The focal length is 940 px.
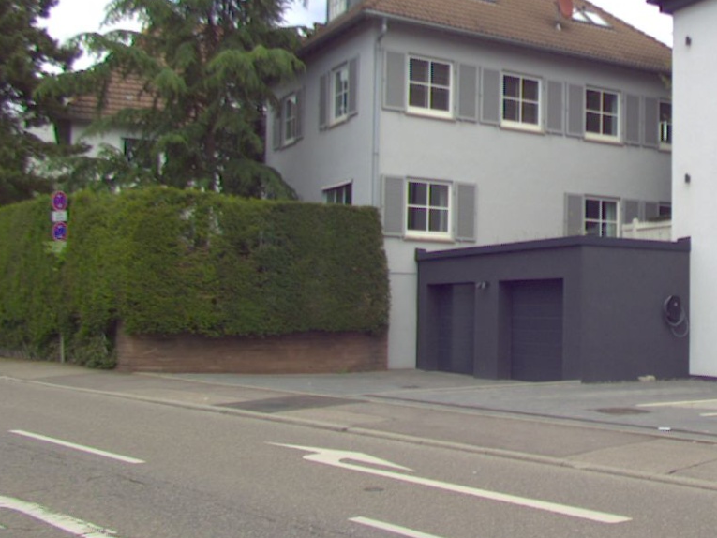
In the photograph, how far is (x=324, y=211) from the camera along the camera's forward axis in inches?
838

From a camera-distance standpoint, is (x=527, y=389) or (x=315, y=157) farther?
(x=315, y=157)

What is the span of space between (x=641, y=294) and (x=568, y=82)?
9.50m

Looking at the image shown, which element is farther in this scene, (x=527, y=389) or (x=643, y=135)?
(x=643, y=135)

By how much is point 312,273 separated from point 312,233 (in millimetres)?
844

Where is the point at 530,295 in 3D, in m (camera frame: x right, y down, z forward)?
(3.43, 0.53, 18.46)

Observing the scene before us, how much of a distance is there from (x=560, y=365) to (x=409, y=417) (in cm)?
647

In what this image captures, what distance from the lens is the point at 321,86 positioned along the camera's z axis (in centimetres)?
2539

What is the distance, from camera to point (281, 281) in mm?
20632

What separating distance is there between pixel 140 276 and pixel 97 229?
1896 mm

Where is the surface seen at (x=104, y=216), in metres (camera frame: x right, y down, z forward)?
(-5.11, -1.05, 21.03)

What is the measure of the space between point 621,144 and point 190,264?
1216 centimetres

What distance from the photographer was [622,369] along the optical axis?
1650 centimetres

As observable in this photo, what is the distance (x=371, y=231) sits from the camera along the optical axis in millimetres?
21731

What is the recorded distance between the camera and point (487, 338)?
19320 mm

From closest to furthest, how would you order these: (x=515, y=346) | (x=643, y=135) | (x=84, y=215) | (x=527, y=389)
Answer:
(x=527, y=389) < (x=515, y=346) < (x=84, y=215) < (x=643, y=135)

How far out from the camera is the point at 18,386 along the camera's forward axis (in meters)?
18.3

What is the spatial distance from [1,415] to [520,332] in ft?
32.1

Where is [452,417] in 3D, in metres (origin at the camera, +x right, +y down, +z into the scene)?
(1.19, 1.81, 11.72)

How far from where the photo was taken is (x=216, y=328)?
66.6 feet

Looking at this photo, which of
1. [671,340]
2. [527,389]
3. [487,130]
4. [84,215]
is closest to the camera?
[527,389]

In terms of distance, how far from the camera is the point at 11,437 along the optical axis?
10353mm
